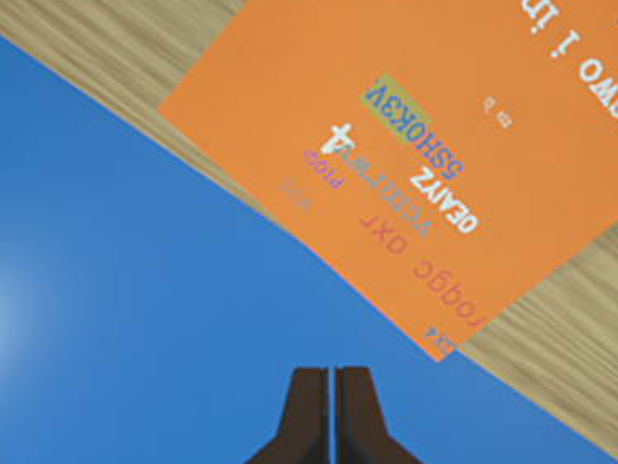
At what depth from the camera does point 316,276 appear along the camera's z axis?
258 mm

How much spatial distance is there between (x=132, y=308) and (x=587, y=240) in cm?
21.4

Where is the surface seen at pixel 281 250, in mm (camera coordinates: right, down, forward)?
(-13, 9, 254)

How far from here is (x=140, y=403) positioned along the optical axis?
29.4 cm

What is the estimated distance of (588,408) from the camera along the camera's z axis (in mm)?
274

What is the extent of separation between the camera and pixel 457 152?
194 millimetres

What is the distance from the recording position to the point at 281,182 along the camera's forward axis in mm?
203

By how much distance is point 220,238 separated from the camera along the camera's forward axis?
0.254 metres

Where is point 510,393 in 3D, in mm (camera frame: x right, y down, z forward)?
(108, 86, 275)

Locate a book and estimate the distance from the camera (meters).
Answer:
[475,90], 0.185 meters

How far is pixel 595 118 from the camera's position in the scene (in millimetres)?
186

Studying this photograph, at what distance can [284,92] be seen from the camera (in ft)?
0.625

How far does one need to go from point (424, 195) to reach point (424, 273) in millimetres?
34
